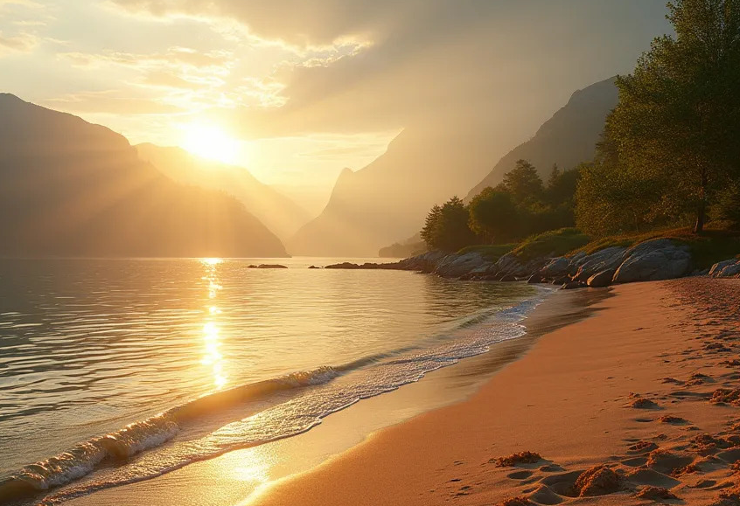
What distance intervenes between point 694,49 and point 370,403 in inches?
1854

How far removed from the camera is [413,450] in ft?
26.6

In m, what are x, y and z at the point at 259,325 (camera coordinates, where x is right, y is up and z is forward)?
(-5.26, -3.48, 25.68)

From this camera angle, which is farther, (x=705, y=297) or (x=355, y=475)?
(x=705, y=297)

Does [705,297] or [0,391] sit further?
[705,297]

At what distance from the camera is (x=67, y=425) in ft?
32.4

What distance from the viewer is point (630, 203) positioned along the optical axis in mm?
51060

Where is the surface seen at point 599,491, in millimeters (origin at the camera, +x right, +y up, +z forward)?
(2200, -2301, 5235)

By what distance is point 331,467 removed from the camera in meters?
7.70

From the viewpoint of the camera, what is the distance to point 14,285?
2074 inches

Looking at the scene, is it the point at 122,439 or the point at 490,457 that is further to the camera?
the point at 122,439

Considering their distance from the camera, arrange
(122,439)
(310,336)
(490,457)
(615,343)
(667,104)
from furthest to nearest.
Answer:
1. (667,104)
2. (310,336)
3. (615,343)
4. (122,439)
5. (490,457)

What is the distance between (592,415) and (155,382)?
33.7 ft

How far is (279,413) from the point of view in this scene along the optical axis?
11267mm

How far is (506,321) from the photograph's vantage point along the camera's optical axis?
26593mm

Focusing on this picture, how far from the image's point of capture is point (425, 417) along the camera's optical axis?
10.3 m

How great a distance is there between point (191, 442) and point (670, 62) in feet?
166

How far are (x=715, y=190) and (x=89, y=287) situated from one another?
5518 cm

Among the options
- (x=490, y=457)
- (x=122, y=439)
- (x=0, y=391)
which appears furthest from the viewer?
(x=0, y=391)

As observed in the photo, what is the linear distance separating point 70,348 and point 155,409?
9401 mm

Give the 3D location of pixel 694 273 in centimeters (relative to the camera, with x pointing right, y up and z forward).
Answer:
(2291, -158, 3971)

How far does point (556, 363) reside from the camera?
1444cm

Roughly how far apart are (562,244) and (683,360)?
226ft
